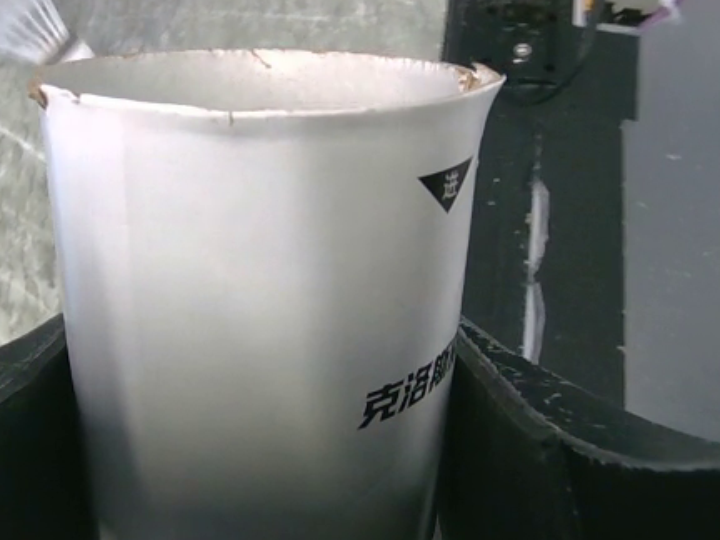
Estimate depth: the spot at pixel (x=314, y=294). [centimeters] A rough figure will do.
Roughly 8 centimeters from the viewpoint.
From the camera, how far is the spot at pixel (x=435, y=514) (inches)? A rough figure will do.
I'd say 5 inches.
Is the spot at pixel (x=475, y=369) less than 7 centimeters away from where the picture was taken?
no
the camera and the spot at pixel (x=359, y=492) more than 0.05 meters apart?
yes
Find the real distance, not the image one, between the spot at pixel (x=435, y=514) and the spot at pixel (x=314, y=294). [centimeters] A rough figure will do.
Approximately 6 centimeters.
